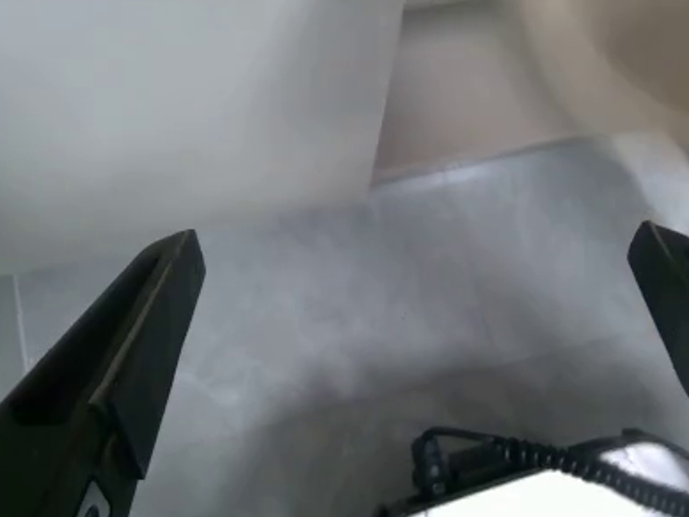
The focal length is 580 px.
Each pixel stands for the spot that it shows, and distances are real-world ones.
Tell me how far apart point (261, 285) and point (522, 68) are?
392 millimetres

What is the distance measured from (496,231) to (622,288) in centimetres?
17.9

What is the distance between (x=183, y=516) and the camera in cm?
65.0

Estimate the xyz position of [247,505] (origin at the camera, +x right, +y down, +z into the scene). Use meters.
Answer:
(-0.109, 0.280, 0.655)

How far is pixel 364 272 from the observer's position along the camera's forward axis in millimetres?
717

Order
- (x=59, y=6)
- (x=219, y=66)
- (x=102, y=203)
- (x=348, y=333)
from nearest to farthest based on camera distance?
(x=59, y=6)
(x=219, y=66)
(x=102, y=203)
(x=348, y=333)

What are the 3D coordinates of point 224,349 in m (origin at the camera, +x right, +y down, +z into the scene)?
(-0.141, 0.107, 0.692)

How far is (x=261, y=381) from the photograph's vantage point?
685 millimetres

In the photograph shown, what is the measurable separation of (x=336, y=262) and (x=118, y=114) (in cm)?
39.6

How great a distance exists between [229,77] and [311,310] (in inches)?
15.66

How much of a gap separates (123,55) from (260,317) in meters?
0.436

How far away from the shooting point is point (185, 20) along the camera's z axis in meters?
0.287

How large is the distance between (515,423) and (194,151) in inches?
19.35

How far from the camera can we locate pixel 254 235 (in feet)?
2.368

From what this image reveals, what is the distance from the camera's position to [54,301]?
69.0 cm

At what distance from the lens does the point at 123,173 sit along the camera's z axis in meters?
0.433

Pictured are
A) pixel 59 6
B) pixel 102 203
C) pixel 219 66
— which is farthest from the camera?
pixel 102 203

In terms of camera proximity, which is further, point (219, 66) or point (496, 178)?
point (496, 178)

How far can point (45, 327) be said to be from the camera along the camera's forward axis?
0.684 metres

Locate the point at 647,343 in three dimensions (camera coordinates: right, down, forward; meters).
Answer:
(0.386, 0.108, 0.712)

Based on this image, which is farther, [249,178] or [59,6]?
[249,178]

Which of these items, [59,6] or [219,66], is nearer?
[59,6]

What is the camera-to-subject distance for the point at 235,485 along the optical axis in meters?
0.659
